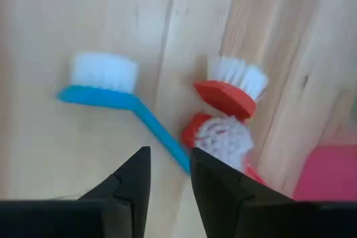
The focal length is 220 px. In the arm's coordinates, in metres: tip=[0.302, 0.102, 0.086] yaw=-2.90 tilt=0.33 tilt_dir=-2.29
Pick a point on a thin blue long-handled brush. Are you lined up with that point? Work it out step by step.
Thin blue long-handled brush: pixel (111, 91)
Going straight down, the gripper lands at: (140, 128)
Error right in the image ≈ -0.024 m
Error up in the image ≈ 0.030 m
Image right, in the arm's axes = (cos(yaw), sin(yaw)) = (cos(-2.90), sin(-2.90)) = (-0.971, -0.239)
Image up, in the arm's axes = (-sin(yaw), cos(yaw)) = (0.239, -0.971)
Move = error right × image right + error up × image up = -0.024 × (-0.971, -0.239) + 0.030 × (0.239, -0.971) = (0.030, -0.023) m
New position = tip + move = (0.302, 0.102) + (0.030, -0.023) = (0.332, 0.079) m
Distance to move = √(0.030² + (-0.023)²) = 0.038 m
Lined up (within 0.02 m)? 0.038 ≥ 0.02, so no
